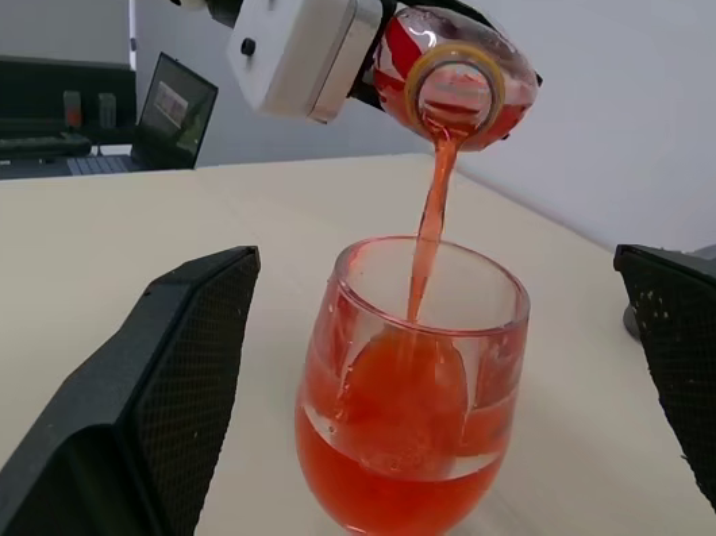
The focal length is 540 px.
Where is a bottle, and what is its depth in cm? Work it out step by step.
Location: (450, 77)
Opposite edges: (424, 135), (480, 23)
Size in the image = √((480 - 424)² + (135 - 23)²) = 125 px
Real size ≈ 3.9 cm
Distance from the camera = focal length · real size / size in the image = 540 · 3.9 / 125 = 16.8 cm
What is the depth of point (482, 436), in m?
0.167
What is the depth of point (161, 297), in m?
0.073
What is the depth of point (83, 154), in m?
0.918
